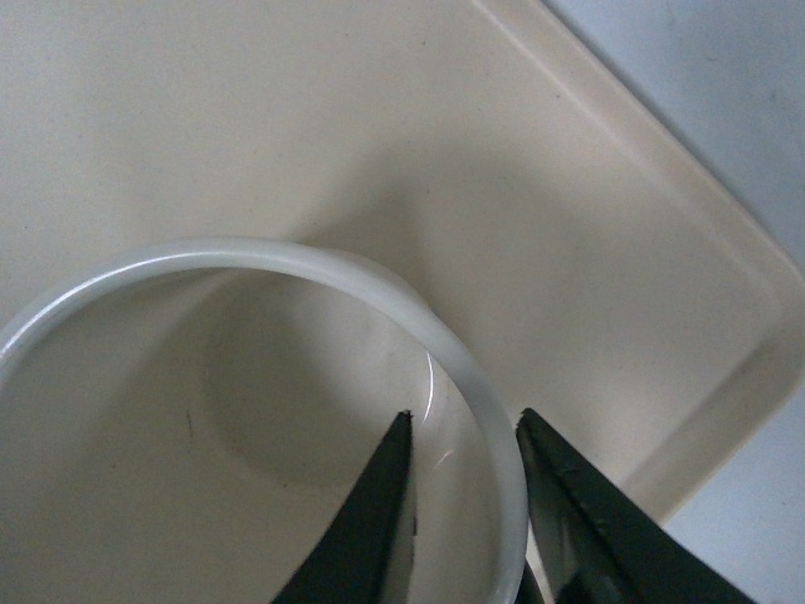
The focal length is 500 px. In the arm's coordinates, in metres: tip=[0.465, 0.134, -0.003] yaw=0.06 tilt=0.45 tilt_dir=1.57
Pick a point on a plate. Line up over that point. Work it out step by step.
Plate: at (604, 225)
Where the gripper would land: (421, 363)
Error right in the image: about 0.060 m
Error up in the image: about 0.045 m
Image right, in the arm's axes = (cos(yaw), sin(yaw)) = (cos(0.06), sin(0.06)) = (0.998, 0.060)
Image up, in the arm's axes = (-sin(yaw), cos(yaw)) = (-0.060, 0.998)
Move = error right * image right + error up * image up = 0.060 * (0.998, 0.060) + 0.045 * (-0.060, 0.998) = (0.057, 0.049) m
Target = tip + move = (0.465, 0.134) + (0.057, 0.049) = (0.522, 0.183) m
Length of the move = sqrt(0.057^2 + 0.049^2) = 0.075 m
Lined up before the move (within 0.02 m)? 0.075 >= 0.02, so no
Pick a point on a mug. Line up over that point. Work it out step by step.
Mug: at (252, 415)
Where the gripper would land: (421, 363)
Error right in the image: about -0.053 m
Error up in the image: about -0.017 m
Image right, in the arm's axes = (cos(yaw), sin(yaw)) = (cos(0.06), sin(0.06)) = (0.998, 0.060)
Image up, in the arm's axes = (-sin(yaw), cos(yaw)) = (-0.060, 0.998)
Move = error right * image right + error up * image up = -0.053 * (0.998, 0.060) + (-0.017) * (-0.060, 0.998) = (-0.052, -0.020) m
Target = tip + move = (0.465, 0.134) + (-0.052, -0.020) = (0.413, 0.114) m
Length of the move = sqrt((-0.052)^2 + (-0.020)^2) = 0.056 m
Lined up before the move (within 0.02 m)? 0.056 >= 0.02, so no
